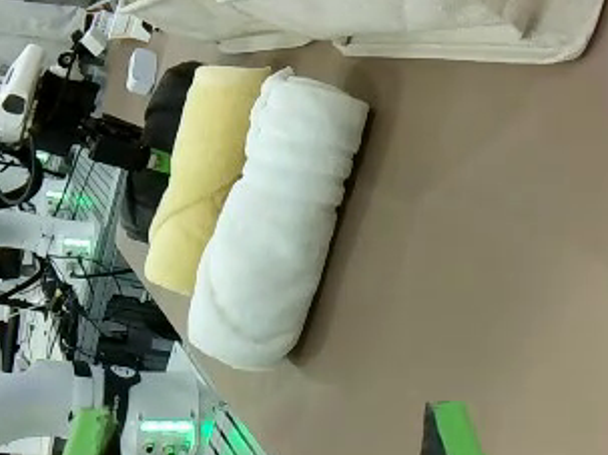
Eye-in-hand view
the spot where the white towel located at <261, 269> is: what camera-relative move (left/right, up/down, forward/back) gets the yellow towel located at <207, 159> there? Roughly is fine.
0.05 m to the right, then 0.10 m down, then 0.16 m back
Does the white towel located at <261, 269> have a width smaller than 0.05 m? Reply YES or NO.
NO
